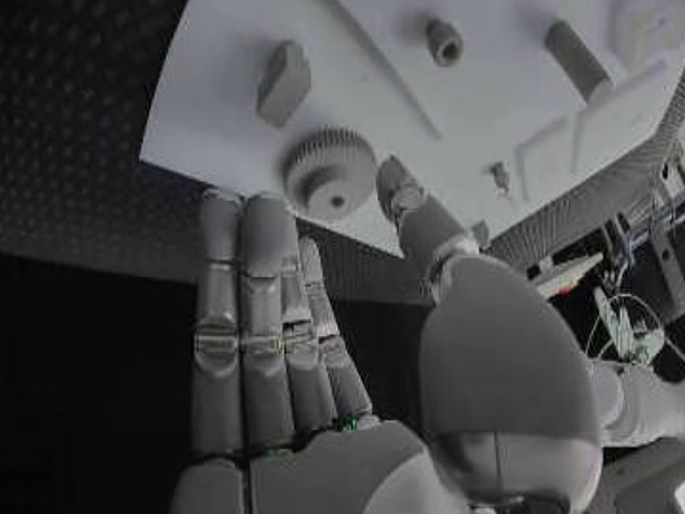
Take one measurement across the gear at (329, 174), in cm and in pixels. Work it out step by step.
Real size ≈ 5.0 cm
Edges: (305, 137), (354, 210)
Size in pixels = √((354 - 305)² + (210 - 137)²) = 88 px
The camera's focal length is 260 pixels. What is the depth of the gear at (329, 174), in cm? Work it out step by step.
Depth = focal length × real size / size in pixels = 260 × 5.0 / 88 = 14.8 cm
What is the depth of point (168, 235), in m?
0.15
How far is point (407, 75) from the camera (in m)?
0.10
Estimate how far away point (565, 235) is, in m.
0.51
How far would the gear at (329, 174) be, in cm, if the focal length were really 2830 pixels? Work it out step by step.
Depth = focal length × real size / size in pixels = 2830 × 5.0 / 88 = 160.8 cm
